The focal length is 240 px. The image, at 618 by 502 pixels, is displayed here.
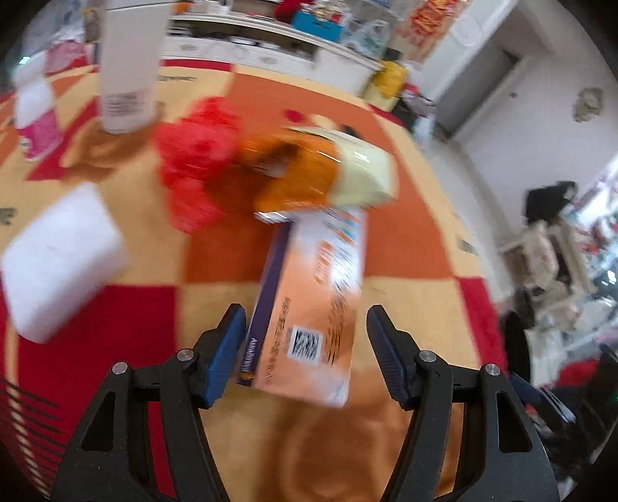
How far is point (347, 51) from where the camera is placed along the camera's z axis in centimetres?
108.5

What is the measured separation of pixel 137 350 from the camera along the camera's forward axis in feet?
0.307

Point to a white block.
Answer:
[58,259]

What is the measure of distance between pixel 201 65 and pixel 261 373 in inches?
16.31

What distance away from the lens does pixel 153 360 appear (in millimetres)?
95

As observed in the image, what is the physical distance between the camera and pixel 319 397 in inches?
3.83

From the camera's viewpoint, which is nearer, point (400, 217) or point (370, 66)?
point (400, 217)

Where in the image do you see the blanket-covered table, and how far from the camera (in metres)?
[406,251], 0.210 metres

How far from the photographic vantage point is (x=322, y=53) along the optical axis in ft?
3.637

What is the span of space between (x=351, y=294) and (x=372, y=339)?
0.102 ft

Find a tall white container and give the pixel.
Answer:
(127, 66)

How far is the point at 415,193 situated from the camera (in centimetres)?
27.9

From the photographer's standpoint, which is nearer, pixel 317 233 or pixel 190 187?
pixel 190 187

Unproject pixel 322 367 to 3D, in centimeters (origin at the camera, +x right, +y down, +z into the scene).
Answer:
(0.8, 5.5, 10.5)

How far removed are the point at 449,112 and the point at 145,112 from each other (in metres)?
4.299

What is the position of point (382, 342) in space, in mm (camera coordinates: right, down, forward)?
(32, 38, 92)

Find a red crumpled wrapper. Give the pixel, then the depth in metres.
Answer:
(197, 155), 0.127 metres

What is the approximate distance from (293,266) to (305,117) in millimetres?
226

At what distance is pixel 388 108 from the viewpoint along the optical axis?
145.4 cm

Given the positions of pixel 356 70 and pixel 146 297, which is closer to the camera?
pixel 146 297

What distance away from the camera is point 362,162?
128 millimetres
